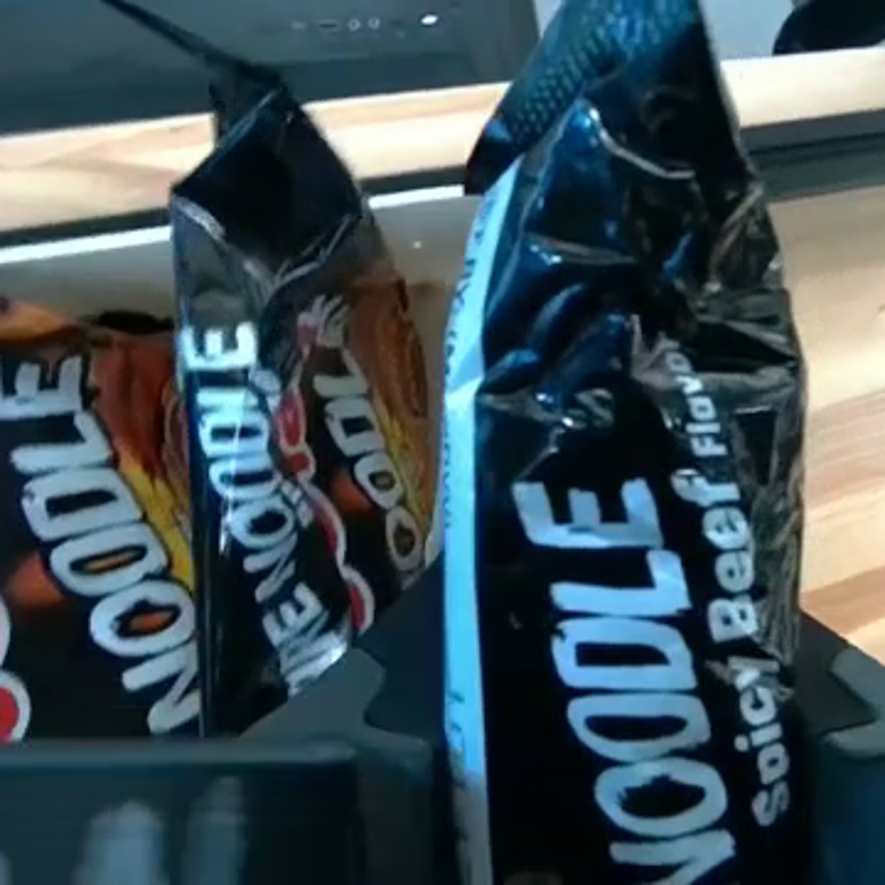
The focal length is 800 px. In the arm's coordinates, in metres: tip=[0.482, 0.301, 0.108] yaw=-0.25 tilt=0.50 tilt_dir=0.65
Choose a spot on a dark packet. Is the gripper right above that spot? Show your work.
Dark packet: pixel (628, 492)
Where the gripper would land: (416, 533)
Gap right in the image ≈ -0.016 m, ignoring height (the point only appears right of the landing spot because of the viewpoint)
Gap up in the image ≈ 0.014 m
Image right, in the arm's axes = (cos(yaw), sin(yaw)) = (cos(-0.25), sin(-0.25)) = (0.969, -0.247)
Image up, in the arm's axes = (-sin(yaw), cos(yaw)) = (0.247, 0.969)
Move = gap right × image right + gap up × image up = -0.016 × (0.969, -0.247) + 0.014 × (0.247, 0.969) = (-0.012, 0.018) m
Goal = tip + move = (0.482, 0.301) + (-0.012, 0.018) = (0.470, 0.319) m
Length of the move = √((-0.012)² + 0.018²) = 0.022 m
Lined up (within 0.02 m)? 0.022 ≥ 0.02, so no
